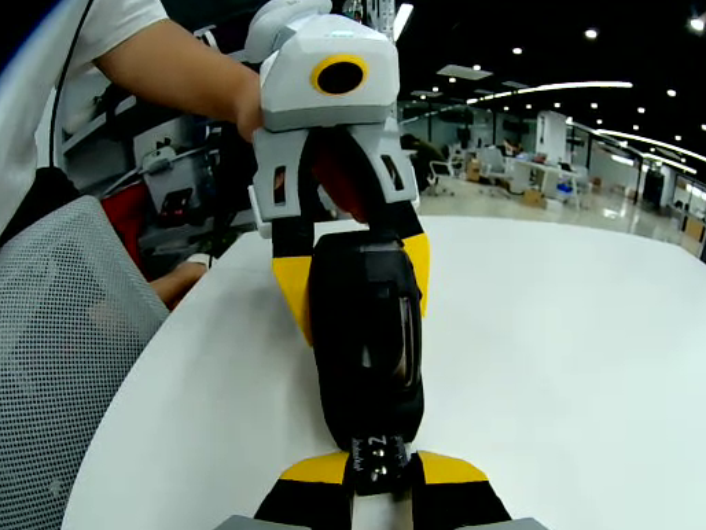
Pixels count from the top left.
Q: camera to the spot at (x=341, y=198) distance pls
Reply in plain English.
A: Maybe 20.8 centimeters.
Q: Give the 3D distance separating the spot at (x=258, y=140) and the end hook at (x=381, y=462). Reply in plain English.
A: roughly 19.1 centimeters
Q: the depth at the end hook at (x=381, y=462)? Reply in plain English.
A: I'd say 10.3 centimeters.
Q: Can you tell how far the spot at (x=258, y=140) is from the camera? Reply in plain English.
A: Looks like 16.9 centimeters.
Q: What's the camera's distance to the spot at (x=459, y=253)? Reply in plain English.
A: The spot at (x=459, y=253) sits about 33.7 centimeters away.
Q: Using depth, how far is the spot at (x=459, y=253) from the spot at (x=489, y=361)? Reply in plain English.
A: My estimate is 19.1 centimeters.
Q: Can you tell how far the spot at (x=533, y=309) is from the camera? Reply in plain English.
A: 21.8 centimeters or so.
